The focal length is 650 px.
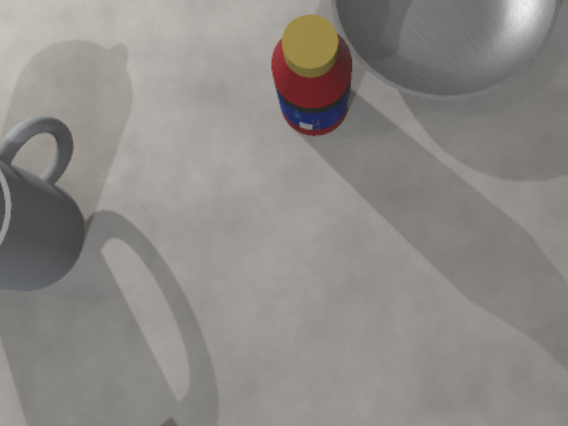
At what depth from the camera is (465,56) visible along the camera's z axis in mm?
443

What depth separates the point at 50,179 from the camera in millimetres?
425

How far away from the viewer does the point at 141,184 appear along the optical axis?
45.0 cm

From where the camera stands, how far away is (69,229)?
1.385 ft

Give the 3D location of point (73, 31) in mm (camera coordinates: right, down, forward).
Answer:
(-146, -127, 470)

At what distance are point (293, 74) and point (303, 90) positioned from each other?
1.1 cm

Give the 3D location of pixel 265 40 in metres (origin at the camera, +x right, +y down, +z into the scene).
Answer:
(-0.013, -0.120, 0.459)

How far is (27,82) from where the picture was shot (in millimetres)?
467

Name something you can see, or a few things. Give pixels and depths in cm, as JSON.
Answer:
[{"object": "bottle", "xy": [313, 76], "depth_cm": 35.9}, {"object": "bowl", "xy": [445, 4], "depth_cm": 45.0}]

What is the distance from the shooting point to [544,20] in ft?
1.38

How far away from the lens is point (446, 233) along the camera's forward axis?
430mm

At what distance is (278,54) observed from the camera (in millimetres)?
373
